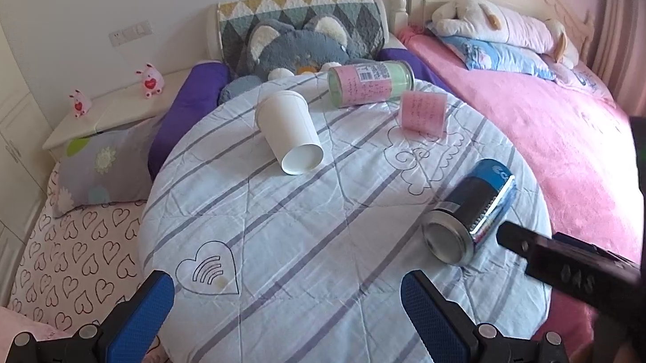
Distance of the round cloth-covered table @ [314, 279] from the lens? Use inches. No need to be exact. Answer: 10 in.
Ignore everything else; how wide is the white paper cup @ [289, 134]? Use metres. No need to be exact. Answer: 0.06 m.
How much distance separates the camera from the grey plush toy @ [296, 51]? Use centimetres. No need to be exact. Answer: 88 cm.
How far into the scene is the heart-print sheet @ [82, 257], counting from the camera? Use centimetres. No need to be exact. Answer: 80 cm.
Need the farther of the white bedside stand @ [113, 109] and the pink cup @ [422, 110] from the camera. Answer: The white bedside stand.
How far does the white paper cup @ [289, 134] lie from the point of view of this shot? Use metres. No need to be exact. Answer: 0.31 m.
